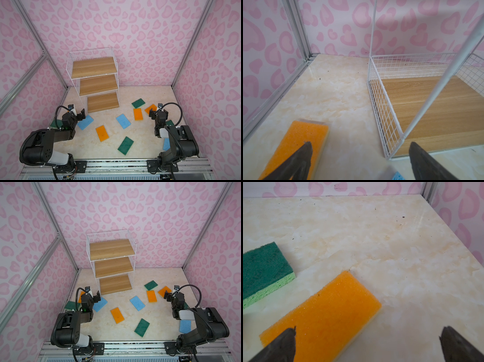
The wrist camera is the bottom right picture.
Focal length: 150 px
> What is the projected distance from the fingertips to the orange sponge at (327, 315) along the approach direction?
(A) 12 cm
(B) 6 cm
B
> How far is the orange sponge at (327, 315) laterally from where the fingertips are?
(A) left 5 cm
(B) right 5 cm
A
